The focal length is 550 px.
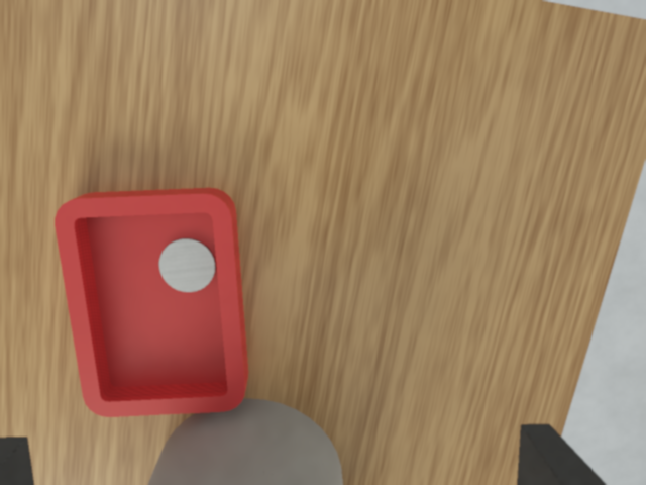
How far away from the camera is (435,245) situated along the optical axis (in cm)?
23.8

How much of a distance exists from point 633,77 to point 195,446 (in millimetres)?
233

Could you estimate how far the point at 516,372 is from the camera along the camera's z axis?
0.837 ft

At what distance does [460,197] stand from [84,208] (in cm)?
15.2

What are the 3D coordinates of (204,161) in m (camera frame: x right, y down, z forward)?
(-0.049, -0.033, 0.226)

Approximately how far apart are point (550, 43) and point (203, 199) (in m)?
0.15

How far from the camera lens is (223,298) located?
22.5 centimetres

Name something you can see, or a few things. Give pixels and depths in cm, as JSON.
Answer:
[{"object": "coin", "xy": [187, 265], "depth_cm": 23.2}, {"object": "tray", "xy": [145, 317], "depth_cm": 23.9}]

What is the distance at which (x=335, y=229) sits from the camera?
23.5 centimetres

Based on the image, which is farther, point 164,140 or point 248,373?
point 248,373

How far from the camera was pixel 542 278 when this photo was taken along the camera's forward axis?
244mm

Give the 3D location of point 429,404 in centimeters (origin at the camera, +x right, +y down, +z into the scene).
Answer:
(5.0, 7.6, 25.8)

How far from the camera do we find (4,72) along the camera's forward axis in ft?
0.70

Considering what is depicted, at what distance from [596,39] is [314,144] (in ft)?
0.39

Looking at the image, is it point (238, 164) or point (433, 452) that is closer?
point (238, 164)

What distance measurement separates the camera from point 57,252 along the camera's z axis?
234 mm

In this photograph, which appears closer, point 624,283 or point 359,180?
point 359,180

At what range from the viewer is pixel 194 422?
0.24 meters
